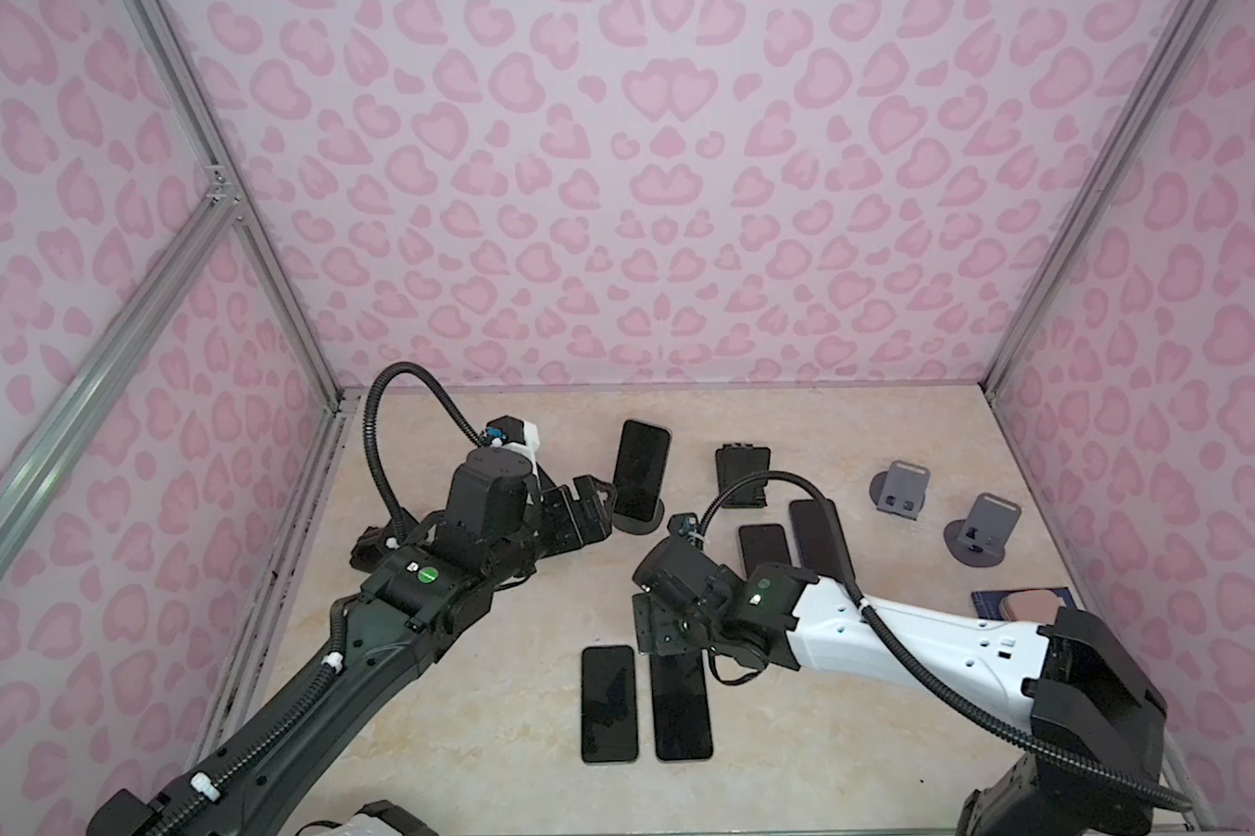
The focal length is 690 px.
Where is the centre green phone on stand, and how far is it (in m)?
(608, 733), 0.845 m
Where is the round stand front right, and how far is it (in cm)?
(981, 540), 98.0 cm
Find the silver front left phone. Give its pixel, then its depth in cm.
(813, 527), 104.7 cm
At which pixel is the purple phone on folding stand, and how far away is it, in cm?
(686, 730), 84.5 cm
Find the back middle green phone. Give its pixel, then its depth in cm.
(643, 460), 99.5 cm
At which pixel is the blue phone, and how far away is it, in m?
(760, 543), 1.032 m
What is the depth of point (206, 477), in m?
0.93
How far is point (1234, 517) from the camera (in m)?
0.80
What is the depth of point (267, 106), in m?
0.88
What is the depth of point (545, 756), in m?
0.84
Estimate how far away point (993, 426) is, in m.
1.19
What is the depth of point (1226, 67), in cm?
78.9
